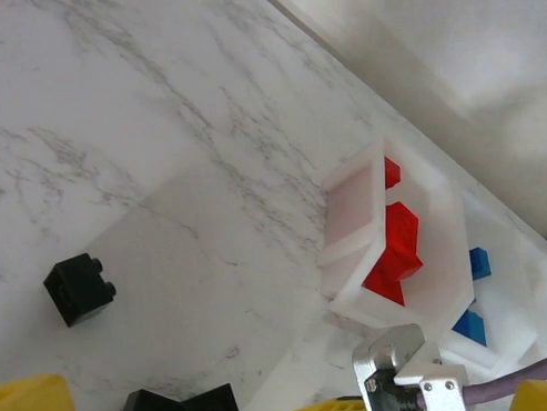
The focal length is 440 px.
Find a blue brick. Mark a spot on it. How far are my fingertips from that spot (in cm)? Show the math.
Where the fingertips would meet: at (290, 400), depth ≈ 9.5 cm
Blue brick: at (478, 256), depth ≈ 51.2 cm
Forward = object depth - fingertip depth = 51.2 - 9.5 = 41.7 cm
Right of the fingertips ≈ 22.7 cm
Down from the fingertips ≈ -4.0 cm
Straight-line distance = √(forward² + right² + down²) = √(41.7² + 22.7² + (-4.0)²) = 47.6 cm
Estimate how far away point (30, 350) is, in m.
0.238
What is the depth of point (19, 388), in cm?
8.3
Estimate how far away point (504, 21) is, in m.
0.519
